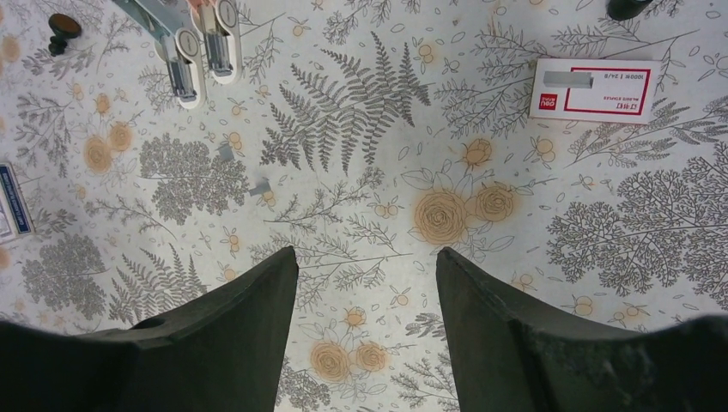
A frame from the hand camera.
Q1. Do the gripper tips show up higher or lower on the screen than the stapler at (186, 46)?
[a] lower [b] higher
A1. [a] lower

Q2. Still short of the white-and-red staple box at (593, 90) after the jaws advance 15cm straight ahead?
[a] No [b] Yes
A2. [a] No

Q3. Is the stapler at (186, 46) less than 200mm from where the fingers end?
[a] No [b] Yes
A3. [a] No

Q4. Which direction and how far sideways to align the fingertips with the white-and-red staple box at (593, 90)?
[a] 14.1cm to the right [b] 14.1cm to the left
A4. [a] 14.1cm to the right

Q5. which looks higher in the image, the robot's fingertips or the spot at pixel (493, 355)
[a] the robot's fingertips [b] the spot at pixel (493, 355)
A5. [a] the robot's fingertips

